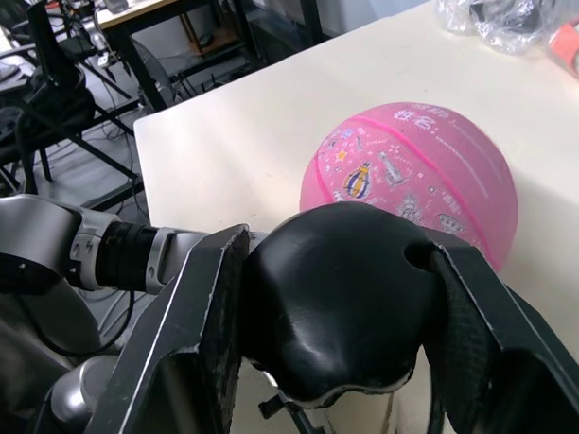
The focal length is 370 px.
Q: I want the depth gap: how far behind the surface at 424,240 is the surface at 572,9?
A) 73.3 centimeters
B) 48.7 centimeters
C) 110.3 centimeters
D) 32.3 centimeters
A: B)
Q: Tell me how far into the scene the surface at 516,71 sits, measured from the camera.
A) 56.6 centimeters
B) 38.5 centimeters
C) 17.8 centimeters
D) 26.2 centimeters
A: A)
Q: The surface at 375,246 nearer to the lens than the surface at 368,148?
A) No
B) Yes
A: B)
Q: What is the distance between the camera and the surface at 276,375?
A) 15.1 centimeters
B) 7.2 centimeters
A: B)
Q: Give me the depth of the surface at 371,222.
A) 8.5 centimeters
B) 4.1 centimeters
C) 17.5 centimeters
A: A)
